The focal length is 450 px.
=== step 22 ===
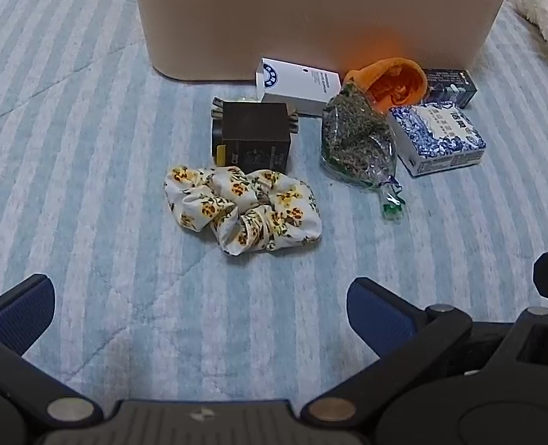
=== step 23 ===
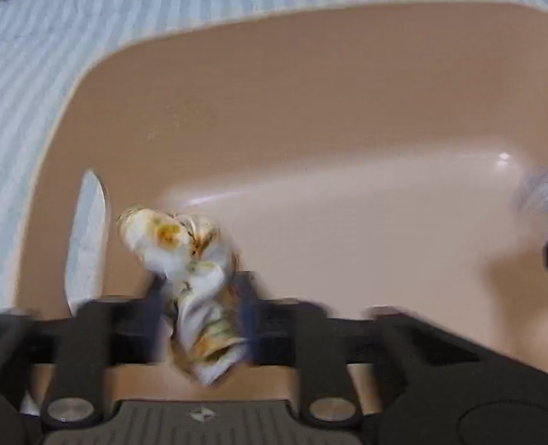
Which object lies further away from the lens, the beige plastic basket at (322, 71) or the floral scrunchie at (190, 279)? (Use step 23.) The beige plastic basket, I'd say.
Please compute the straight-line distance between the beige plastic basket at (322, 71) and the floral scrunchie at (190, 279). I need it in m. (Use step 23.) I get 0.163 meters.
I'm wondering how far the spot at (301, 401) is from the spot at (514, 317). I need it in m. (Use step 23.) 0.206 meters or so.
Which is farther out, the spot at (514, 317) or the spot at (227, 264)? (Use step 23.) The spot at (514, 317), by depth.
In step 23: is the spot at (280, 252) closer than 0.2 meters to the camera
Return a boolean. False
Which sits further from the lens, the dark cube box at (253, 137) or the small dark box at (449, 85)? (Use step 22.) The small dark box is deeper.
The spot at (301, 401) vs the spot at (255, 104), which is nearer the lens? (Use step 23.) The closer one is the spot at (301, 401).
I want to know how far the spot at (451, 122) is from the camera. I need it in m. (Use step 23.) Maybe 0.282 meters.
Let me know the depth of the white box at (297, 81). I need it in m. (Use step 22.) Close to 0.288 meters.
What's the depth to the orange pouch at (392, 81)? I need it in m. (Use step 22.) 0.298 meters, roughly.
